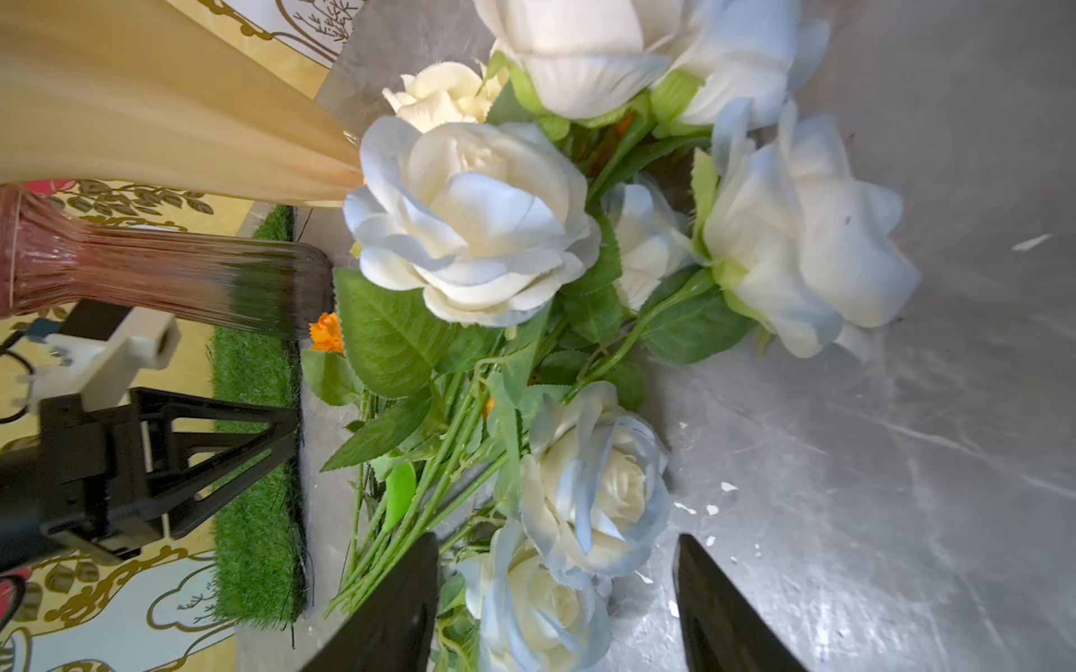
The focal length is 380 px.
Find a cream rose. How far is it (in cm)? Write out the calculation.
Location: (596, 505)
Opposite edges: (521, 498), (665, 467)
Apparent span = √((665 − 521)² + (498 − 467)²) = 147 px
Actual span ≈ 6.2 cm
Depth = focal length × actual span ÷ apparent span = 380 × 6.2 ÷ 147 = 16.0 cm
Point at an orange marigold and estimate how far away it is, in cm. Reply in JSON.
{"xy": [327, 334], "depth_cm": 30.2}
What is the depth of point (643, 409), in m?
0.20
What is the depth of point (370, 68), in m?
0.42
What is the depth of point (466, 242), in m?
0.11
